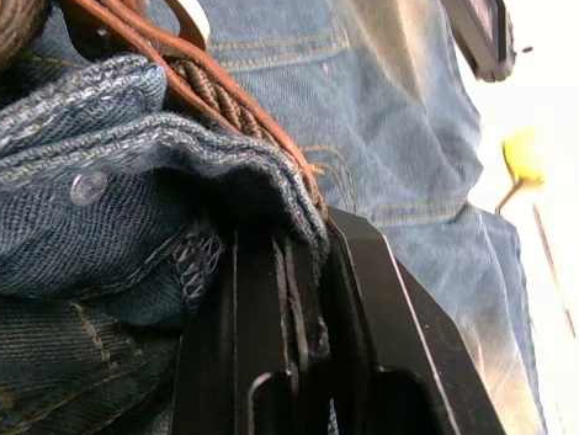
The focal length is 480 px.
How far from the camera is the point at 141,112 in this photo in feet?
0.229

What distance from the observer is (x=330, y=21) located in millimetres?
205

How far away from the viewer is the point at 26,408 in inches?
2.86

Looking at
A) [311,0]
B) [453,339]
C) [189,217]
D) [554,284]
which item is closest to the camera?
[453,339]

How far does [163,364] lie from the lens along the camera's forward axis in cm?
9.2

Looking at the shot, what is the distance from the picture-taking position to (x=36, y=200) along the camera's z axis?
64mm

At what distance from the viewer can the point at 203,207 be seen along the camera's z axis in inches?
3.40

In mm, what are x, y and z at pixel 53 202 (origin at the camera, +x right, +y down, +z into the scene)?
(-33, -2, 66)

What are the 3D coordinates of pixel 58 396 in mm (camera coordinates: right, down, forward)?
(-38, 30, 77)

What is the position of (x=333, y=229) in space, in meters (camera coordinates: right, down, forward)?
(0.007, 0.002, 0.081)

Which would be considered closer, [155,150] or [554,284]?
[155,150]

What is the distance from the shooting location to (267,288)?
0.066m

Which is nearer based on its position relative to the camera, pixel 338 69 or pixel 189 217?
pixel 189 217

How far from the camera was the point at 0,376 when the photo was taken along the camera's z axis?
0.237ft

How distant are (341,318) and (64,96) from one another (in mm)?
46

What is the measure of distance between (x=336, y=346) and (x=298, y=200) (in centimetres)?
2.2

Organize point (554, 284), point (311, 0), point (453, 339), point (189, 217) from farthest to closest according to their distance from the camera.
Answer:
point (554, 284) → point (311, 0) → point (189, 217) → point (453, 339)

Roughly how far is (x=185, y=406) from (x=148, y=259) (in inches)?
1.42

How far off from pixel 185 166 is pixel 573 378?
0.550 meters

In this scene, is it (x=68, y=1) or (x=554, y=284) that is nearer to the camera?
(x=68, y=1)

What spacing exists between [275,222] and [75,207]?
3.1cm

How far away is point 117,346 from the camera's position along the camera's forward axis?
89 mm

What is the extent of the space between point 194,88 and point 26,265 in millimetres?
39
